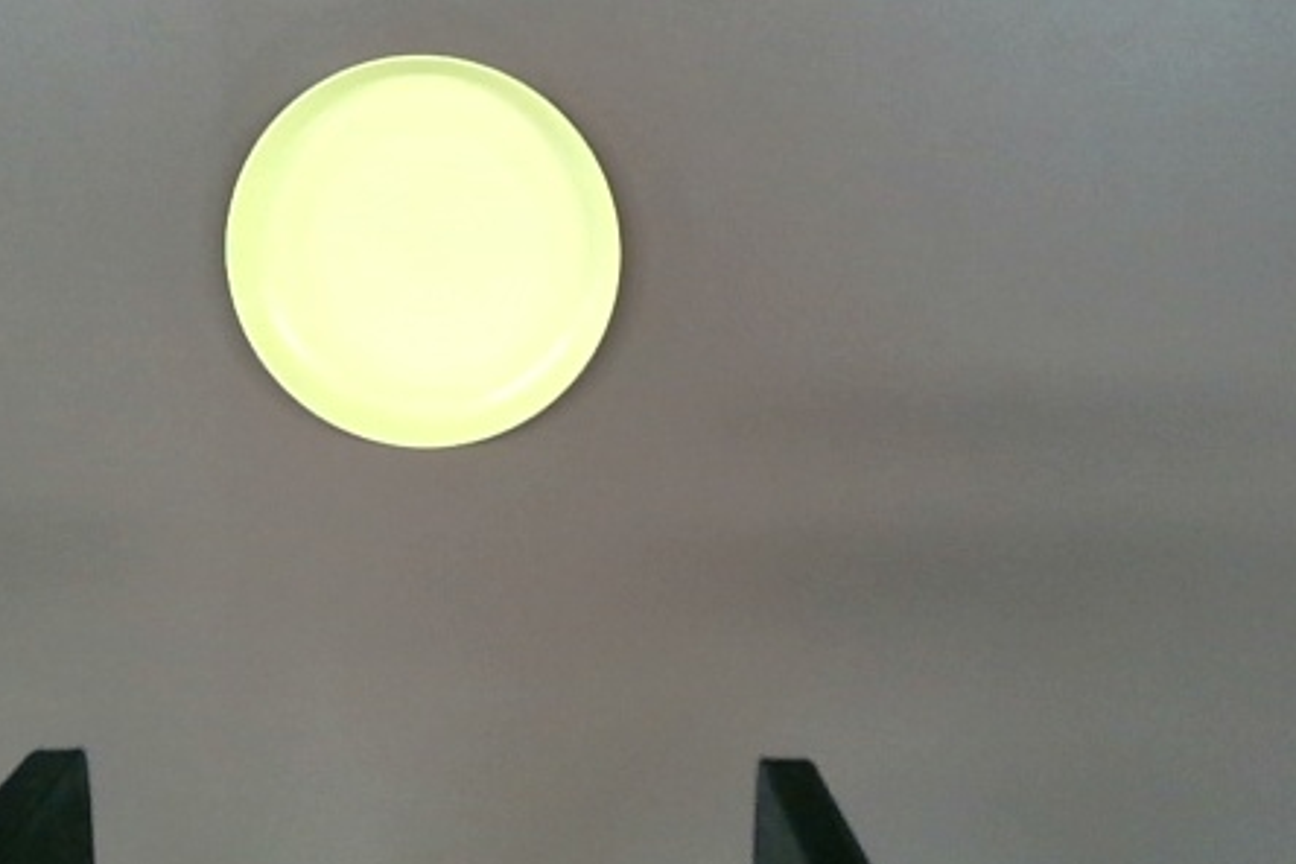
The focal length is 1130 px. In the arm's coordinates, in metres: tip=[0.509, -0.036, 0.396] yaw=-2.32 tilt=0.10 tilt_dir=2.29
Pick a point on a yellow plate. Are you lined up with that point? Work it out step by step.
Yellow plate: at (421, 240)
Going straight down, the gripper lands at: (486, 326)
Offset right in the picture ≈ -0.030 m
Offset up in the picture ≈ 0.042 m
Picture right, in the arm's axes = (cos(yaw), sin(yaw)) = (cos(-2.32), sin(-2.32)) = (-0.681, -0.732)
Picture up, in the arm's axes = (-sin(yaw), cos(yaw)) = (0.732, -0.681)
Move = offset right × picture right + offset up × picture up = -0.030 × (-0.681, -0.732) + 0.042 × (0.732, -0.681) = (0.051, -0.007) m
Goal = tip + move = (0.509, -0.036) + (0.051, -0.007) = (0.560, -0.043) m
Distance to move = √(0.051² + (-0.007)²) = 0.051 m
Lined up (within 0.02 m)? 0.051 ≥ 0.02, so no
